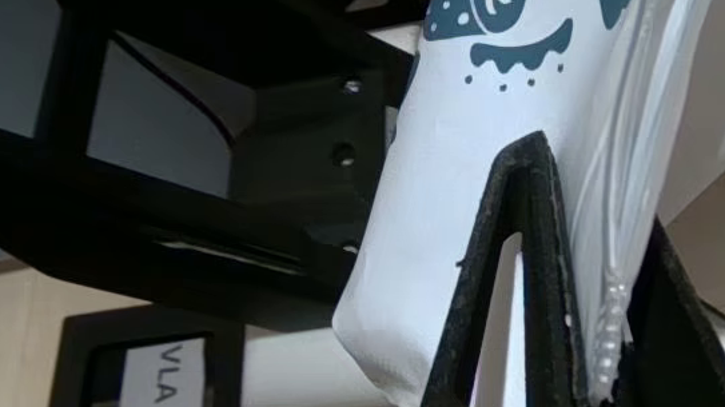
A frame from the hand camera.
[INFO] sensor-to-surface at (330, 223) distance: 25.9 centimeters
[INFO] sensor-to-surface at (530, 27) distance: 14.4 centimeters
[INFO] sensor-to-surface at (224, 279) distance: 23.2 centimeters
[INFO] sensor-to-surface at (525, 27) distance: 14.5 centimeters
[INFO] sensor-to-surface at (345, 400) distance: 26.7 centimeters
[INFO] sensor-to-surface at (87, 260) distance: 21.8 centimeters
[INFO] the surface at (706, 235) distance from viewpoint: 114.6 centimeters
